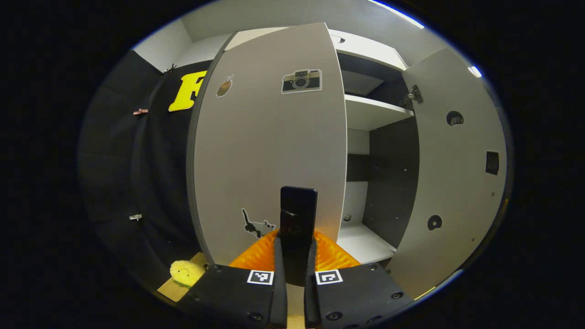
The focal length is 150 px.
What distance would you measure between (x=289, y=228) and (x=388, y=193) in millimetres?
434

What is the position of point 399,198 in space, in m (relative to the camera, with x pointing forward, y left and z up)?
(0.338, -0.318, -0.108)

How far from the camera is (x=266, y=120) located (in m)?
0.17

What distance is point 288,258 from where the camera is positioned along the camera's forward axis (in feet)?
0.36

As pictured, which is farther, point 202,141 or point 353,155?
point 353,155

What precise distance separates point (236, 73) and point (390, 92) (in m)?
0.45

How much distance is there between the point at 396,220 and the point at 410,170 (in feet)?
0.59

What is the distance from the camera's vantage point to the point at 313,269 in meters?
0.07

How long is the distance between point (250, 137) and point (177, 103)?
772mm

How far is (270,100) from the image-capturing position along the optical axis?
0.567ft

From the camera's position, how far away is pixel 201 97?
0.22m

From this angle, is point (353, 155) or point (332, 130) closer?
point (332, 130)

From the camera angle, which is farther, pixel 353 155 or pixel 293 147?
pixel 353 155

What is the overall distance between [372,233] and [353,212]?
146 millimetres

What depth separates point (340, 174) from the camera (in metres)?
0.14

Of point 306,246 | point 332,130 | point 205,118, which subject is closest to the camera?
point 306,246

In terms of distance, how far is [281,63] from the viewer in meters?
0.17

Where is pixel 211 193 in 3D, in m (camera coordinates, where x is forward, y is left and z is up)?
(0.219, 0.136, -0.053)

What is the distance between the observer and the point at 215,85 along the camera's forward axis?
0.715 feet

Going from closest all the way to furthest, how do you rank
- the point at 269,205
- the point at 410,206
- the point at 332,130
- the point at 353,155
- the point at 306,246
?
1. the point at 306,246
2. the point at 332,130
3. the point at 269,205
4. the point at 410,206
5. the point at 353,155

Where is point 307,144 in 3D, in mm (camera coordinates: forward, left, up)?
(156, -17, 27)

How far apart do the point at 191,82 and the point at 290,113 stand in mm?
855

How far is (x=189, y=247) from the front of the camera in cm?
60.2
